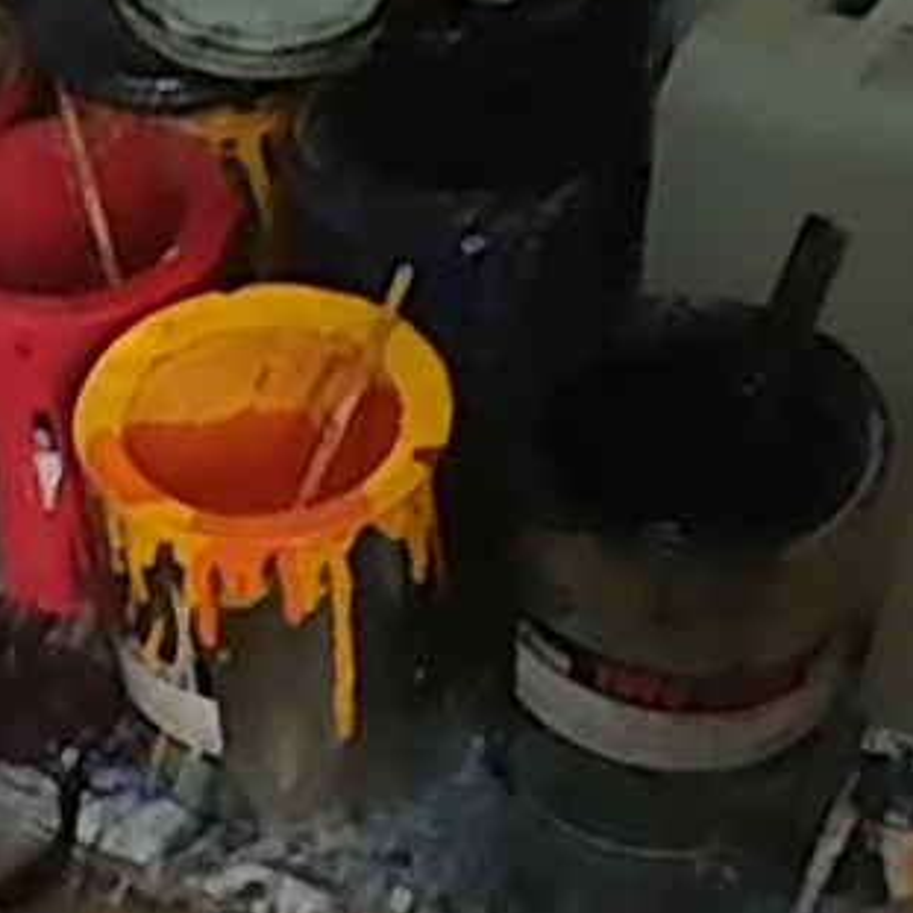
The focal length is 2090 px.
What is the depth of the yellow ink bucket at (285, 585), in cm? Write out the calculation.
Endpoints: (272, 280), (272, 825)
Actual size ≈ 17.6 cm
Size in the image = 825 − 280 = 545 px
Distance = focal length × actual size / size in the image = 2090 × 17.6 / 545 = 67.5 cm
